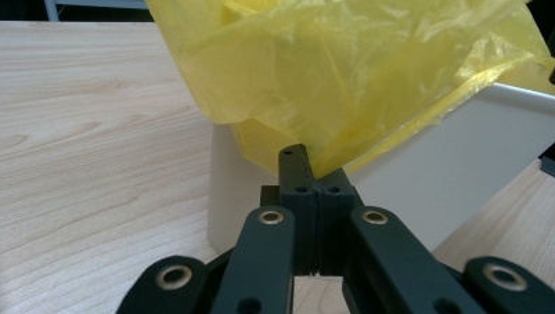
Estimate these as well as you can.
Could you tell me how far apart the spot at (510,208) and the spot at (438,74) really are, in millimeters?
Approx. 297 mm.
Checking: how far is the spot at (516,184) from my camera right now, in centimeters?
Approx. 33.8 cm.
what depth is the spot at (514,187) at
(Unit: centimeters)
Approx. 33.2 cm.
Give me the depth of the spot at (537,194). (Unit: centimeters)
Approx. 33.3 cm.
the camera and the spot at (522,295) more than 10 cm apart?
No.
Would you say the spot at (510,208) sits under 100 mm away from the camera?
No.
